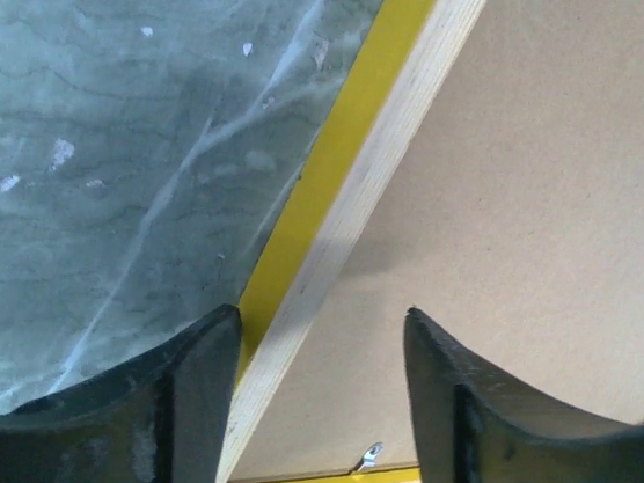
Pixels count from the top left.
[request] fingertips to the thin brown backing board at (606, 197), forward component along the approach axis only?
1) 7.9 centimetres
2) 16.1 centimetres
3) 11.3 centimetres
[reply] 1
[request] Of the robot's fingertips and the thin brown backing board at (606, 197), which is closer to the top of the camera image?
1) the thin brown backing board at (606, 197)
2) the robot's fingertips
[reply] 1
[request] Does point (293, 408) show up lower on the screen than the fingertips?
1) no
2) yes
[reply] 2
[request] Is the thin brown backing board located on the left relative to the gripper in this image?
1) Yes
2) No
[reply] 2
